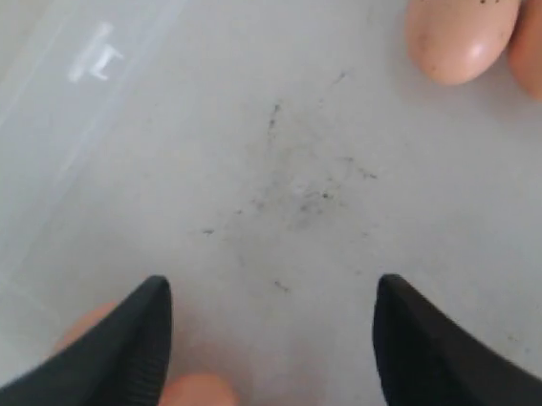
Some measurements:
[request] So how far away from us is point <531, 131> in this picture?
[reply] The depth of point <531, 131> is 0.206 meters.
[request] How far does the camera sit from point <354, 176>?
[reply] Point <354, 176> is at a depth of 0.215 meters.
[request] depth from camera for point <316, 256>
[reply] Relative to the camera, point <316, 256> sits at a depth of 0.216 meters.
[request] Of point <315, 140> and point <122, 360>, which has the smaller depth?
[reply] Out of point <315, 140> and point <122, 360>, closest to the camera is point <122, 360>.
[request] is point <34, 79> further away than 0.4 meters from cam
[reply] No.
